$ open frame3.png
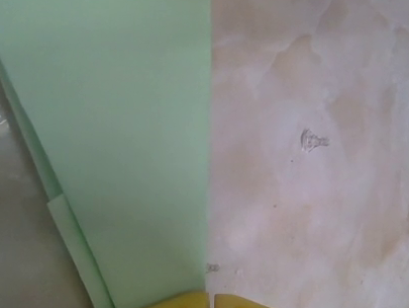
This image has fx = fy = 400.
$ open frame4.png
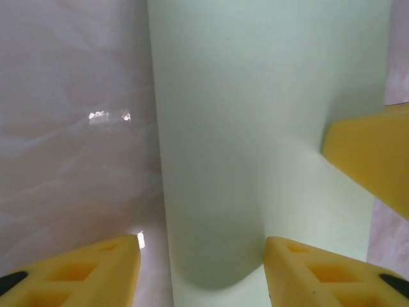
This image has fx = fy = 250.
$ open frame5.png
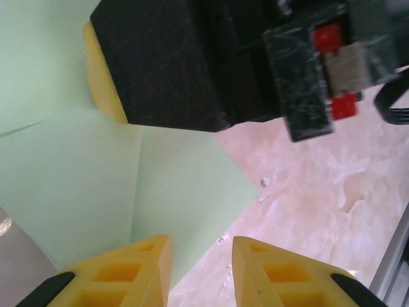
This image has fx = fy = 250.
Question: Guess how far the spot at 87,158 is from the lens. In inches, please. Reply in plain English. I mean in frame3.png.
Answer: The spot at 87,158 sits about 3.0 inches away.

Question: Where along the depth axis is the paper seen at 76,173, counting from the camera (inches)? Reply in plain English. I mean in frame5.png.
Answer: Somewhere near 4.4 inches.

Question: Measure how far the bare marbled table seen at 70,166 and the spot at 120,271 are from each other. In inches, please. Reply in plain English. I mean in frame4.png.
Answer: Approximately 1.4 inches.

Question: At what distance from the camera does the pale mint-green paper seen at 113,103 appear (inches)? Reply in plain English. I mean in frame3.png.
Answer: 3.1 inches or so.

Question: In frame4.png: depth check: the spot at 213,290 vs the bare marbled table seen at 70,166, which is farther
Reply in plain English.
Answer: The spot at 213,290 is further away.

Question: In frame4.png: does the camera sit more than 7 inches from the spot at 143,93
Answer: No.

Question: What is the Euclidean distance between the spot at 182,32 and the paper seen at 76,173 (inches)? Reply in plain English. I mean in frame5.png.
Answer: It comes to 3.1 inches.

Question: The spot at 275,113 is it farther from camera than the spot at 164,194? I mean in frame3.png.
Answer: Yes.

